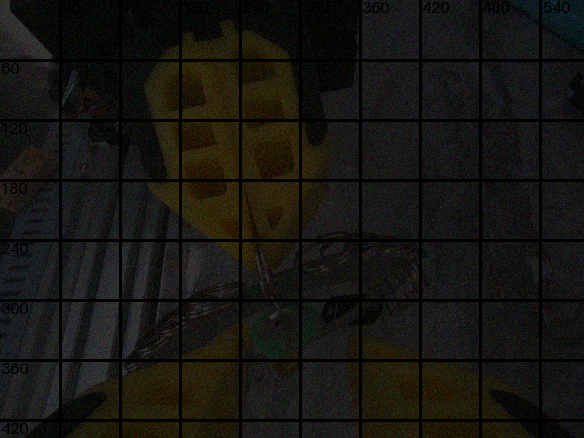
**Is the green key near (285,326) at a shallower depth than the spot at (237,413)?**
No

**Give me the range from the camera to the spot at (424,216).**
29.5 cm

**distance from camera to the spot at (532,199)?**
29.7 cm

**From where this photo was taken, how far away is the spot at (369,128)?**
34.2 cm

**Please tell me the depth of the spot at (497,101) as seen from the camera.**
35.0 cm

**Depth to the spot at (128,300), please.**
27.6 cm

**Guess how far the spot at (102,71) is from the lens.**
11.8 cm

